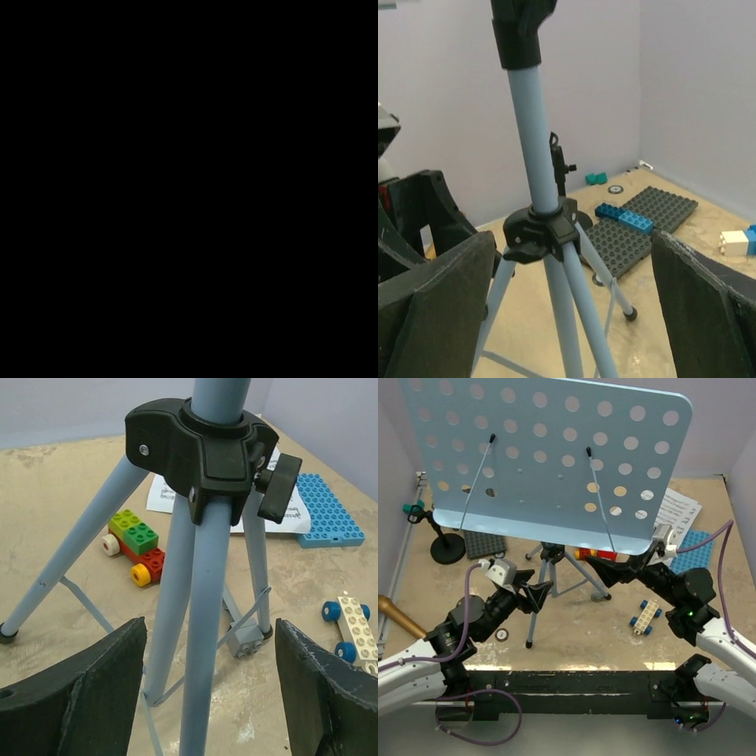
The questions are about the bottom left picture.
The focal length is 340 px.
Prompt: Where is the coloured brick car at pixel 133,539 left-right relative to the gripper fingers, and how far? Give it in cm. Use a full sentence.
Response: To be in line with the coloured brick car at pixel 133,539, the fingertips should slide 10.8cm to the left.

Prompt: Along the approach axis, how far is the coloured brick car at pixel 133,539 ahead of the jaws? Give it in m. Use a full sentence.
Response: The approach-axis offset between the TCP and the coloured brick car at pixel 133,539 is 0.224m.

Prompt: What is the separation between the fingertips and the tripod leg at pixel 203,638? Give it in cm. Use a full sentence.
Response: The gap from the gripper tips to the tripod leg at pixel 203,638 is around 1.1cm.

